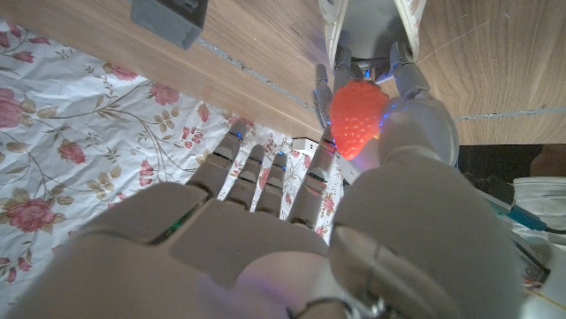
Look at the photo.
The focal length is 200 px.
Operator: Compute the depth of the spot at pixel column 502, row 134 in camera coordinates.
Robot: 43.9 centimeters
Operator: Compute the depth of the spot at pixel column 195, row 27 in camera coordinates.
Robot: 18.9 centimeters
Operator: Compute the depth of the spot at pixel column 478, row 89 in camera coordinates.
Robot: 30.1 centimeters
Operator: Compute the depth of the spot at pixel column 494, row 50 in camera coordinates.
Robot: 22.5 centimeters
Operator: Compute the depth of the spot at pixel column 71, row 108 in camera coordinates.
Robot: 38.8 centimeters
